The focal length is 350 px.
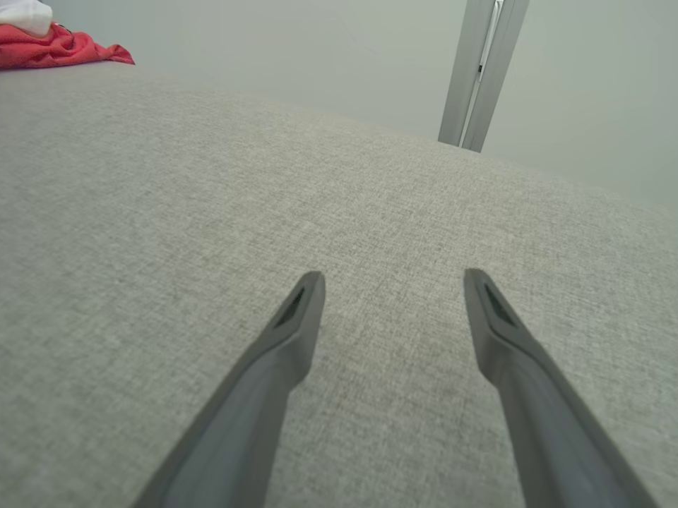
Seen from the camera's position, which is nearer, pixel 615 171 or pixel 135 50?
pixel 615 171

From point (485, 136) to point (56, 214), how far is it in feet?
1.780

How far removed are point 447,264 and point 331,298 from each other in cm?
5.2

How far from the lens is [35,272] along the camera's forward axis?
0.131 metres

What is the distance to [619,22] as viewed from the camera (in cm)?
37.7

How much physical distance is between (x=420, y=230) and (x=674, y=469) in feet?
0.382

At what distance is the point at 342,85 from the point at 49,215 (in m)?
0.540

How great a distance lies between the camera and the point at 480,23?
0.455m

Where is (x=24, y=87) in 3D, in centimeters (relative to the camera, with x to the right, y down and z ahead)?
(-24.4, -12.9, 28.7)

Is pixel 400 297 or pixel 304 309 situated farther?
pixel 400 297

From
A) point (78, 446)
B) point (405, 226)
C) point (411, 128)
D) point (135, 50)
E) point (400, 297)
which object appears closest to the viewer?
point (78, 446)

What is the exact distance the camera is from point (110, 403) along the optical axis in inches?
3.80

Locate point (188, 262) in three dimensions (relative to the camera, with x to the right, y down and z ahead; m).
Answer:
(-0.055, 0.003, 0.137)

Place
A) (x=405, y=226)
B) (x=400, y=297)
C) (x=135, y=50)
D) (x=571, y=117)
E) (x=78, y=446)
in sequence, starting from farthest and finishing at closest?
1. (x=135, y=50)
2. (x=571, y=117)
3. (x=405, y=226)
4. (x=400, y=297)
5. (x=78, y=446)

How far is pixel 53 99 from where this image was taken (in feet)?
0.870

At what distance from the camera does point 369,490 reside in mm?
81

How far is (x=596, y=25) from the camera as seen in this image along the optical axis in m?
0.391

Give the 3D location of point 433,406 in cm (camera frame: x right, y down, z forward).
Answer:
(2.7, 4.3, 9.5)

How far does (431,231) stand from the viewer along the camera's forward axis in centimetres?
15.8

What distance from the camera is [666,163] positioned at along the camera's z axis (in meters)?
0.425

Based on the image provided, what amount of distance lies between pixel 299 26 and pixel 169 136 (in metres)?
0.477

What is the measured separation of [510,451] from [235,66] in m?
0.768
